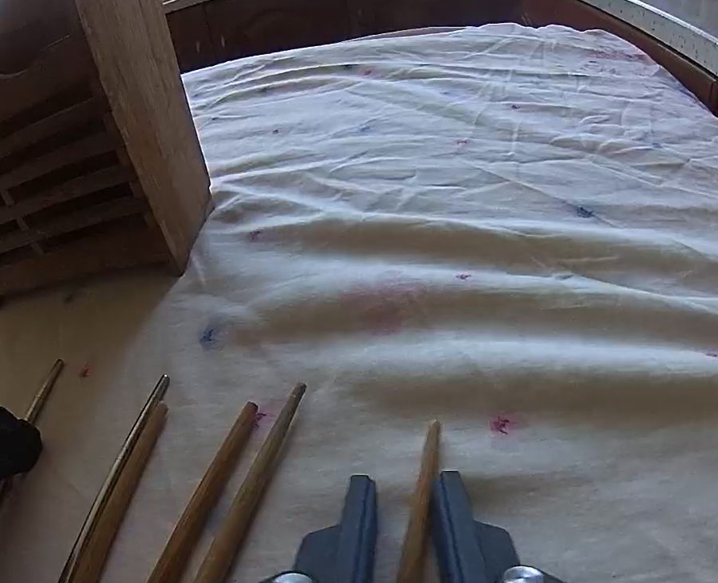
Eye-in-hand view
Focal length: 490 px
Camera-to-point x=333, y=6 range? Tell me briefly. About 107.3 cm.
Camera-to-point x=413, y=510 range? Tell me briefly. About 11.6 cm.
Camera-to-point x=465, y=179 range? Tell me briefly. About 22.8 cm.
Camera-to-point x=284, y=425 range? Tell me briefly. About 14.1 cm.
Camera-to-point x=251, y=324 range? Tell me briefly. About 17.6 cm.
